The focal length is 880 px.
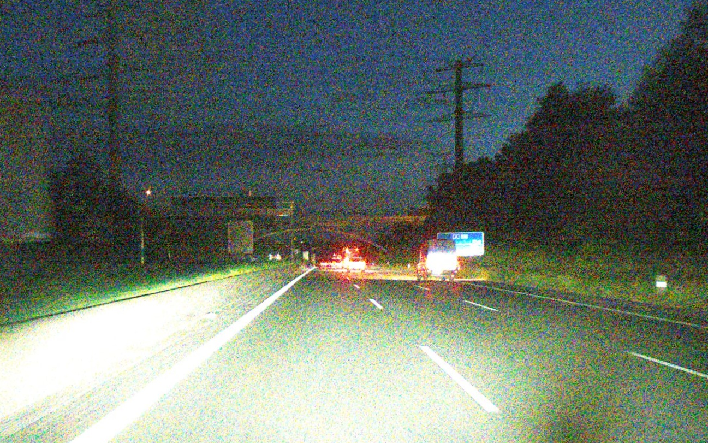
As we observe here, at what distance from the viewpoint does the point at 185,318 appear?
19045 mm

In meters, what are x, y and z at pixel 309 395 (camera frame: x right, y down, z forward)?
(-0.49, 1.84, 9.77)

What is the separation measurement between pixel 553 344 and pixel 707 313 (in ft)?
38.6

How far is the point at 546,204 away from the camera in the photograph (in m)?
76.7

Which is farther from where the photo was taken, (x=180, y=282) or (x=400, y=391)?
(x=180, y=282)

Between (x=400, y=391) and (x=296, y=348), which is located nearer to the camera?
(x=400, y=391)

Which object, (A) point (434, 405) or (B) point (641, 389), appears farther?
(B) point (641, 389)

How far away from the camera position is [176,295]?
1860cm

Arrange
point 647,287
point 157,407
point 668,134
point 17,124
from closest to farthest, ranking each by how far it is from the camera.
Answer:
point 157,407
point 17,124
point 647,287
point 668,134

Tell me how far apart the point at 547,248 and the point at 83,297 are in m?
60.1

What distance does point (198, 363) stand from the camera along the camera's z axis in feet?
40.9

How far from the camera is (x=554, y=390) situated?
1030 cm

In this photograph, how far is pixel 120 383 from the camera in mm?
10426

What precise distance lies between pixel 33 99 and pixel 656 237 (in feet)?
129

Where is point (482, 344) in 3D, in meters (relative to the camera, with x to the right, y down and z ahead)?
(2.32, 2.11, 15.82)

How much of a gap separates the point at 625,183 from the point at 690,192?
16.1 meters

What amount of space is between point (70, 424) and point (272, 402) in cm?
209

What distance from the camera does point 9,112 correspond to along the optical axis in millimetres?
12598

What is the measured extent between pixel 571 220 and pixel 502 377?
157 ft

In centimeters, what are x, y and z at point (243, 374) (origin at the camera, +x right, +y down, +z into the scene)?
(-143, 189, 1131)

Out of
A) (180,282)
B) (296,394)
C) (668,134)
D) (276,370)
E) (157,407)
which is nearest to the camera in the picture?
(157,407)

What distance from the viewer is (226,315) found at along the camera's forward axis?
22885 millimetres

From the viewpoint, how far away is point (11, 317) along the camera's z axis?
358 inches
